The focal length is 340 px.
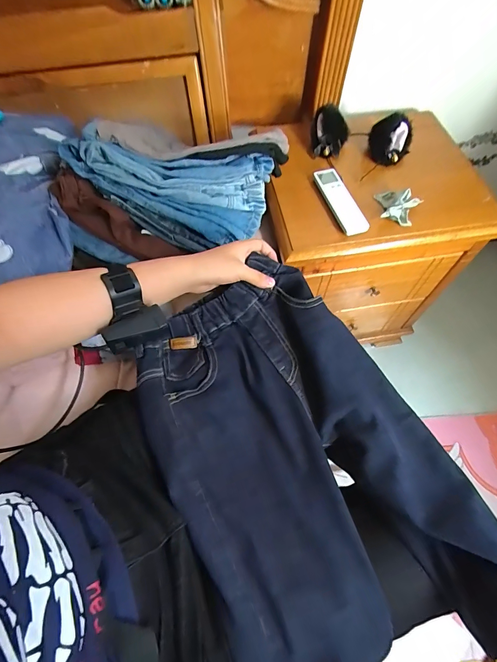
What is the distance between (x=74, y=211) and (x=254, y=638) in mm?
623

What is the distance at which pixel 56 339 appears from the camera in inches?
13.79

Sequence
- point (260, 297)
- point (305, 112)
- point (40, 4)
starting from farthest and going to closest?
1. point (305, 112)
2. point (40, 4)
3. point (260, 297)

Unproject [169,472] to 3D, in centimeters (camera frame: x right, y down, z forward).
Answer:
(-9.2, 16.5, 40.1)

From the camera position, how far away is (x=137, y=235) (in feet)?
1.965

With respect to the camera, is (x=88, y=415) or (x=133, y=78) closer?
(x=88, y=415)

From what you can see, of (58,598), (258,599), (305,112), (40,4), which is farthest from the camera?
(305,112)

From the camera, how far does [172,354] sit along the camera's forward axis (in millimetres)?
479

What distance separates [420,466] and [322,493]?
0.411 ft

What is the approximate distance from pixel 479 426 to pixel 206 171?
1055 mm

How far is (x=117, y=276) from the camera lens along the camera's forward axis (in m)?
0.384

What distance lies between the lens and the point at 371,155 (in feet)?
2.431

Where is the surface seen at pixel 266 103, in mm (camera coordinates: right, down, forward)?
(43, -533, 804)

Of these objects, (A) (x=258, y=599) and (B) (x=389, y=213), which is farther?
(B) (x=389, y=213)

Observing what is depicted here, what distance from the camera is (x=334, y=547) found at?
0.389 metres

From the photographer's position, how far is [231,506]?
404 mm

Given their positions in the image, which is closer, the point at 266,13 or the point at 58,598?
the point at 58,598

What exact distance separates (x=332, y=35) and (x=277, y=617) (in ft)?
3.148

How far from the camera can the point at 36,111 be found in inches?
26.14

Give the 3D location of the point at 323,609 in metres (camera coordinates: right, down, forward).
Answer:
(0.080, 0.297, 0.366)

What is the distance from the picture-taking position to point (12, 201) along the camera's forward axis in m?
0.553

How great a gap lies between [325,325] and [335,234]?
0.911 feet

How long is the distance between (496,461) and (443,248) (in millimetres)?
700
